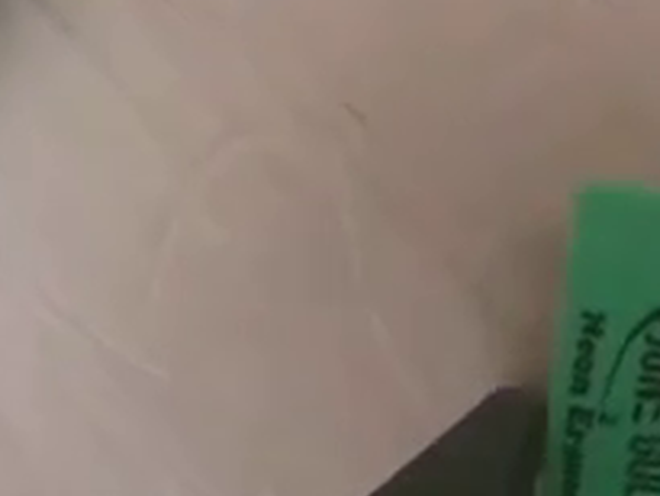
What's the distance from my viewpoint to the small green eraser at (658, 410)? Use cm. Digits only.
9.2
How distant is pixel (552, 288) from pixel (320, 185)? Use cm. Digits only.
2.3
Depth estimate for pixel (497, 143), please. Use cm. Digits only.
9.1
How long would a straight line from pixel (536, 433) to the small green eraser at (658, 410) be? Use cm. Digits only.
1.3
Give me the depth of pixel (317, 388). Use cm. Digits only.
10.0
